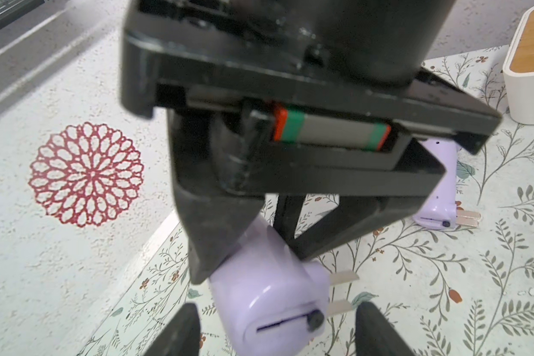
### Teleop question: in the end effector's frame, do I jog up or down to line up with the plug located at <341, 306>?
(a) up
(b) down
b

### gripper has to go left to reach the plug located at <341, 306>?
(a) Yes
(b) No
b

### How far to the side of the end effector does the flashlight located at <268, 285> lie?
0.5 centimetres left

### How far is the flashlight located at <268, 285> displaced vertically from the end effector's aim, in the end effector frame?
1.1 centimetres up

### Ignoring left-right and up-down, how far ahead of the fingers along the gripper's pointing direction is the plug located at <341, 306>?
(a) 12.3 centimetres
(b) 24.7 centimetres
a

